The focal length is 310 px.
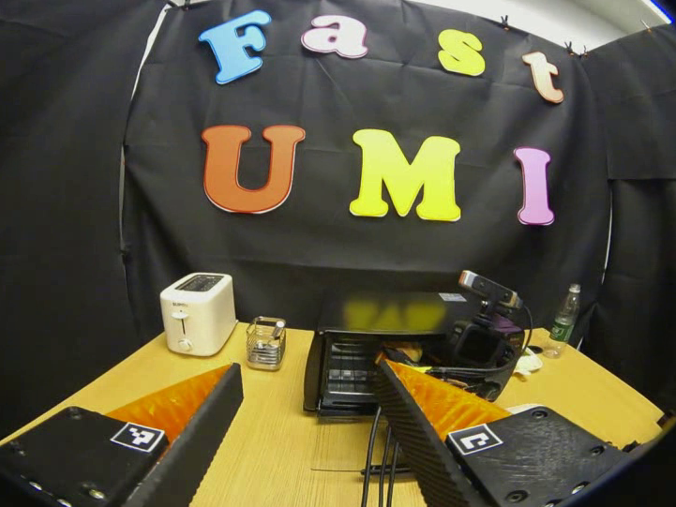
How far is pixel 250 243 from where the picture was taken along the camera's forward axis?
790 mm

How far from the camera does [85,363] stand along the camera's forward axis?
0.571 metres

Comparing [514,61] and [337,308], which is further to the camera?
[514,61]

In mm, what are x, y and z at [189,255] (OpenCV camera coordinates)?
(-423, 10, 784)

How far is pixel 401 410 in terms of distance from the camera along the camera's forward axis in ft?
0.355

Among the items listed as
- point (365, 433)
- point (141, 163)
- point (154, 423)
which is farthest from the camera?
point (141, 163)

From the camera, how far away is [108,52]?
0.474 meters

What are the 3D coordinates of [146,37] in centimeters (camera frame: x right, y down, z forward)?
(-63.1, -82.7, 58.5)

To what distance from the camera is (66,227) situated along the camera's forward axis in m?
0.521

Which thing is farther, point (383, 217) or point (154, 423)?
point (383, 217)

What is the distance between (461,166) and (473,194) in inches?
3.84

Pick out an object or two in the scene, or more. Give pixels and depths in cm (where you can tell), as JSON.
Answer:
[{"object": "counter", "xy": [283, 476]}, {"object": "black oven", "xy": [368, 345], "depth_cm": 37.7}, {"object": "small clear jar", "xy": [265, 342]}, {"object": "white toaster", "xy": [198, 313], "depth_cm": 50.7}, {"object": "plastic bottle", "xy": [564, 315], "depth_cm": 52.3}]

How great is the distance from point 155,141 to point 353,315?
789 mm

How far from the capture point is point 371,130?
0.761 m

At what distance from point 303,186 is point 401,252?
33.2 centimetres

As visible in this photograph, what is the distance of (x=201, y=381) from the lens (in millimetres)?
115

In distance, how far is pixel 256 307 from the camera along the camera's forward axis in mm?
813

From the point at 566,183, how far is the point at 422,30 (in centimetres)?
76.1
